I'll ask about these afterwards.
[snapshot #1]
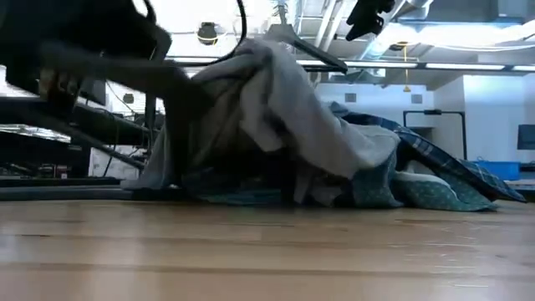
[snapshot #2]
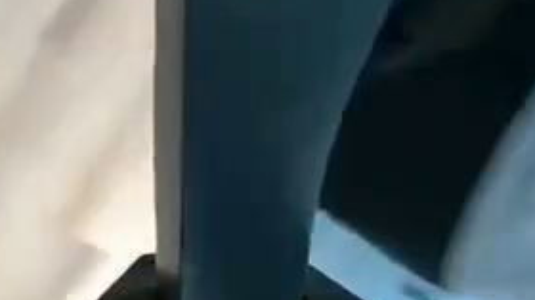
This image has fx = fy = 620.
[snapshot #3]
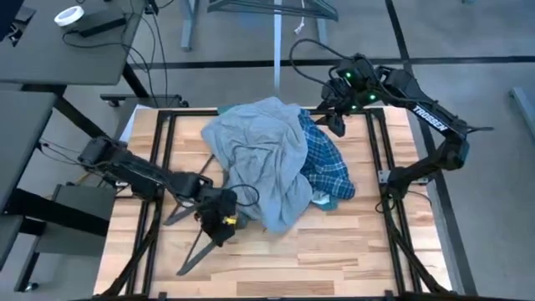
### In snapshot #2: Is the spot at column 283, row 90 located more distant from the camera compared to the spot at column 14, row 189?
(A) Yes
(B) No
(B) No

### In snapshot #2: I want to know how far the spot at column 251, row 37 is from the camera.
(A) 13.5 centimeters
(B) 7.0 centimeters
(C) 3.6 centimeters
(B) 7.0 centimeters

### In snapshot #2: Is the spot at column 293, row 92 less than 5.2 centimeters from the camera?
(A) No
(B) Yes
(A) No

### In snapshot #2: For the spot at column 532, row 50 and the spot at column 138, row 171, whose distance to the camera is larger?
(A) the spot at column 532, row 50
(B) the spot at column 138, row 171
(A) the spot at column 532, row 50

